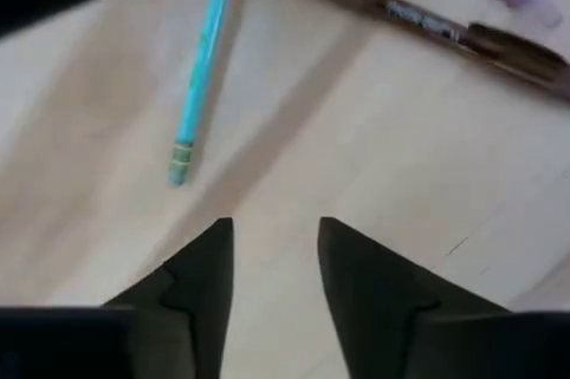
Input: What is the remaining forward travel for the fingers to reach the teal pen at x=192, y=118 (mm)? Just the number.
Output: 69
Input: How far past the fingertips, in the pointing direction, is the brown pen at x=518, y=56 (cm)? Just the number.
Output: 5.0
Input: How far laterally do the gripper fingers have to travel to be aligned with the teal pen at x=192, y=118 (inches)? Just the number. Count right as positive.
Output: -1.3
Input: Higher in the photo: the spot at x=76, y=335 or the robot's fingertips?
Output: the robot's fingertips
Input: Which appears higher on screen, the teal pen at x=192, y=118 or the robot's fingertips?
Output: the teal pen at x=192, y=118
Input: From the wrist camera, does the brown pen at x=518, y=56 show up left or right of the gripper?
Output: right
